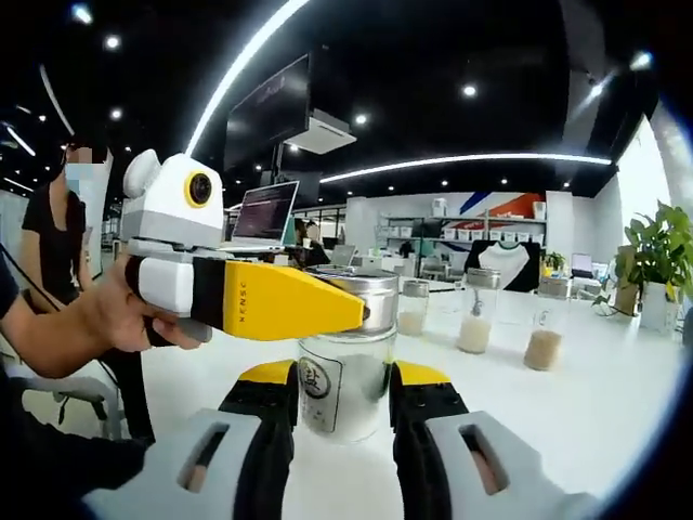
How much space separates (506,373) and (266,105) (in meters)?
1.018

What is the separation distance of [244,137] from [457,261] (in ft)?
13.664

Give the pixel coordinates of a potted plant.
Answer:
(655,271)

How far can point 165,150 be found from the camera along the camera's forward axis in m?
3.299

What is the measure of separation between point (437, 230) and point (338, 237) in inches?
117.21

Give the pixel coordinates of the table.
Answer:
(590, 417)

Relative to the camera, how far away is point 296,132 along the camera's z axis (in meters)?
0.629

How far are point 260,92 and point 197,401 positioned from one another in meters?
1.038

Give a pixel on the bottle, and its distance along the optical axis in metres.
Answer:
[351,385], 0.088 metres

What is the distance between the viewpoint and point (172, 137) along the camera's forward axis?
2.940 meters

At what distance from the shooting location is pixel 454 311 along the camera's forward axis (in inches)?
20.04

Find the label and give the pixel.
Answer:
(315, 381)

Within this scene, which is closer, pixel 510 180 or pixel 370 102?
pixel 370 102

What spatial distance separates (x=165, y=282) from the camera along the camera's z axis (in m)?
0.067

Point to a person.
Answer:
[60,216]

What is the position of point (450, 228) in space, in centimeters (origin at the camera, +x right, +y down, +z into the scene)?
(246.3, -72.9, 484.9)

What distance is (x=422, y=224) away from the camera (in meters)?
3.785

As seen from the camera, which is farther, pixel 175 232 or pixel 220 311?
pixel 175 232

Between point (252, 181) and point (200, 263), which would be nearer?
point (200, 263)

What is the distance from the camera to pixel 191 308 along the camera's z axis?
7.3 cm

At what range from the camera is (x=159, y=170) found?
0.330ft

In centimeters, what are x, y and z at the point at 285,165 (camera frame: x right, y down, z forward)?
(-124.6, -199.4, 443.6)

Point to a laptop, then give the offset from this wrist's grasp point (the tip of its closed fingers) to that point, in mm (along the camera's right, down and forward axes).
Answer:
(264, 211), offset (-313, -237, 691)
